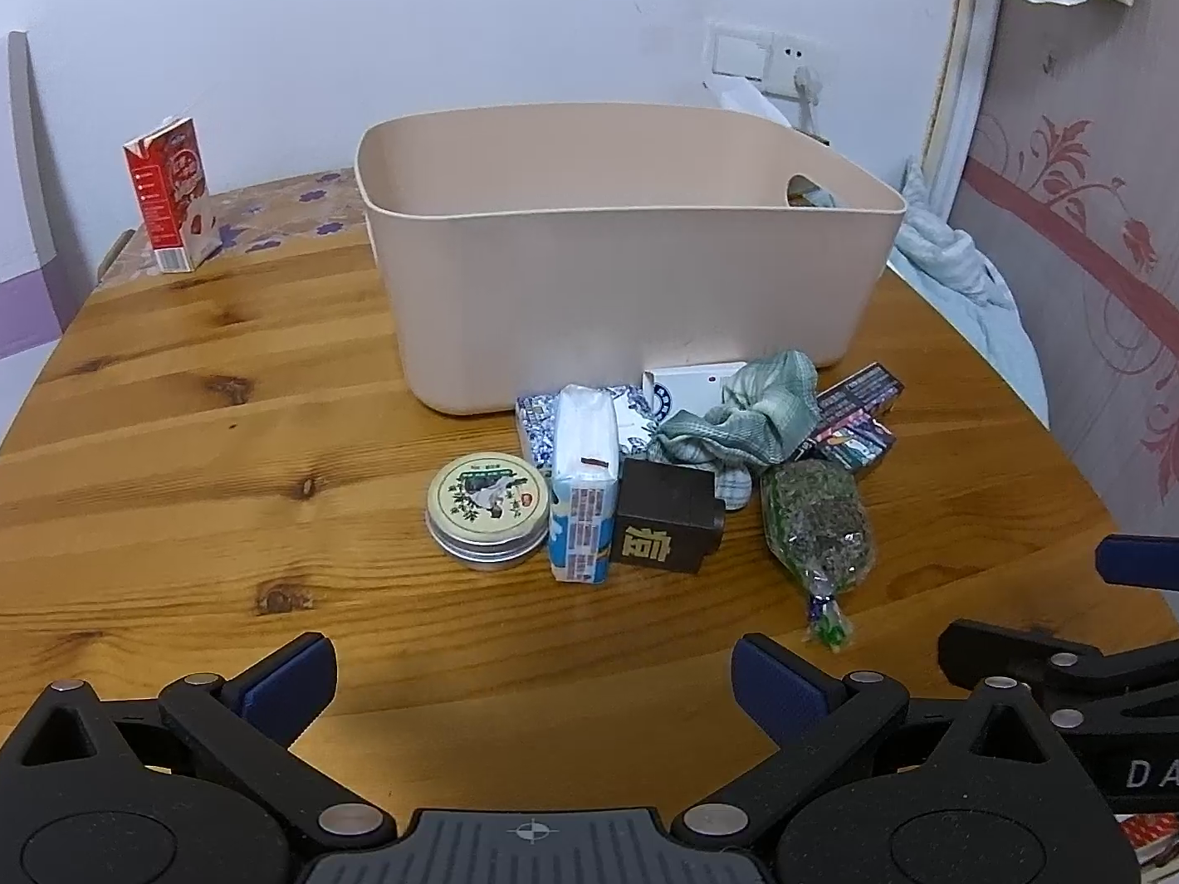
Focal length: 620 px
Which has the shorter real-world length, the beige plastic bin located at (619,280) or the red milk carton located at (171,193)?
the red milk carton

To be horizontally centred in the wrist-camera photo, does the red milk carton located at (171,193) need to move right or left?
right

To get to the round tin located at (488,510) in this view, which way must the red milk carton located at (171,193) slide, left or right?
right

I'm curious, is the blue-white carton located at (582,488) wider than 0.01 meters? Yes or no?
yes

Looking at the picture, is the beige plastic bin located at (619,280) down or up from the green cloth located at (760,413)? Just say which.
up

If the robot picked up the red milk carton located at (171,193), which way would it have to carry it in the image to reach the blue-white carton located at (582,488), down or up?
down

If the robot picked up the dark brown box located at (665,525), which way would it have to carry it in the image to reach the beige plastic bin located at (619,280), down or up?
up

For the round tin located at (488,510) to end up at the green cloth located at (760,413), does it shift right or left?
right

